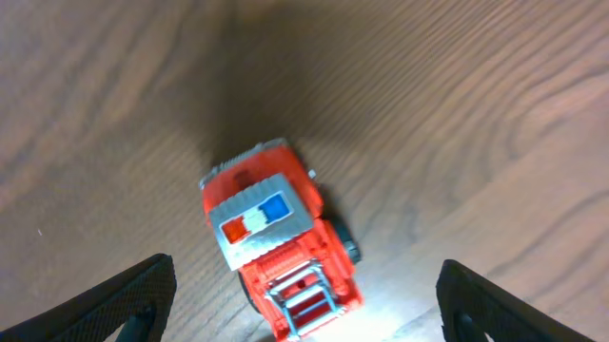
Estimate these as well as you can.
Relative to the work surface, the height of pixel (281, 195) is 68 mm.
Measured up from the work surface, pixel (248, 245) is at 69 mm.
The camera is 199 mm above the work surface.
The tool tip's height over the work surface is 104 mm.
